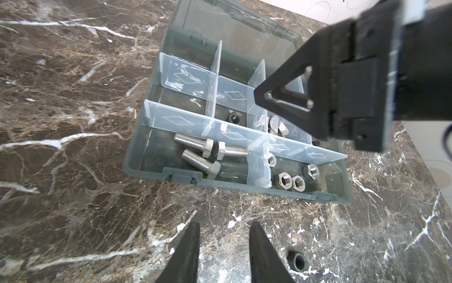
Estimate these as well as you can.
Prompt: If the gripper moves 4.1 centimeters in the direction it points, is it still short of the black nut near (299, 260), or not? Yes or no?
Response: Yes

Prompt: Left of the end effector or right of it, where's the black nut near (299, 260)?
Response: Hmm, right.

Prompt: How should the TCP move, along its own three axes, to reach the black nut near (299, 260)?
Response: Move the gripper 10.3 centimeters right, 14.5 centimeters down and 6.2 centimeters forward.

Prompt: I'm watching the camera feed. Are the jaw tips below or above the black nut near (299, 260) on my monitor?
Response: In the photo, the jaw tips are above the black nut near (299, 260).

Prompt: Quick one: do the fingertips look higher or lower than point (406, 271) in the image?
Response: In the image, the fingertips appear higher than point (406, 271).

